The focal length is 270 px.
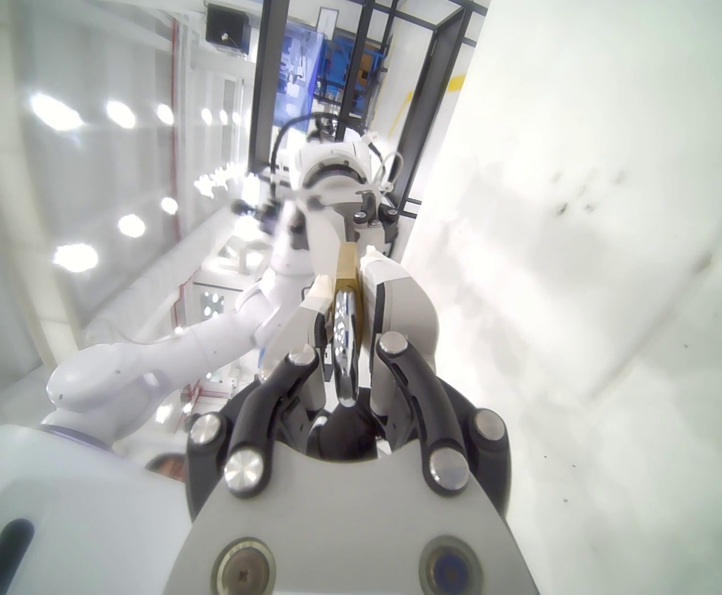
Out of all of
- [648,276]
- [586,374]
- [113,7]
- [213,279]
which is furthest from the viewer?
[213,279]

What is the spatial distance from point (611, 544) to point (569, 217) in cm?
22.9

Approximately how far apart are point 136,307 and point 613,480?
5243 millimetres

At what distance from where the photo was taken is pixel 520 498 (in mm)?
214

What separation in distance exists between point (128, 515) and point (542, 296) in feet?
1.40

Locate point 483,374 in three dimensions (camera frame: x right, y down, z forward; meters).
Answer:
(0.141, 0.097, 0.288)

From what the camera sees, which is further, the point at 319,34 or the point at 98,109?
the point at 319,34

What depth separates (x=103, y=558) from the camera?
19.5 centimetres

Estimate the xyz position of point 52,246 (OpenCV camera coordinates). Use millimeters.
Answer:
(-3349, -418, 2822)

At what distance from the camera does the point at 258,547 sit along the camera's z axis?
46 mm

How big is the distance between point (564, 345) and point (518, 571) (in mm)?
212

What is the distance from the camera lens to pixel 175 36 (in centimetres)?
378.2

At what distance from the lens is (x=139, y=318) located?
13.514 ft

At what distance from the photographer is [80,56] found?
2628mm

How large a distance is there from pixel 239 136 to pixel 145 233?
254.3 cm

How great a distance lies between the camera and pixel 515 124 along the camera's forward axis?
295 mm

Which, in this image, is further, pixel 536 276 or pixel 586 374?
pixel 536 276

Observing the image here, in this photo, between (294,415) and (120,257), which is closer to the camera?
(294,415)

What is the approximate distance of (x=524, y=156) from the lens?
0.27m

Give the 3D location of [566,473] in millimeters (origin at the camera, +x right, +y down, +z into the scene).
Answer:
(155, 138, 183)

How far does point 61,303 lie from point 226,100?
4195 millimetres

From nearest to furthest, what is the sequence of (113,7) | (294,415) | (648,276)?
1. (294,415)
2. (648,276)
3. (113,7)

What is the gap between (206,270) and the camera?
17.816ft
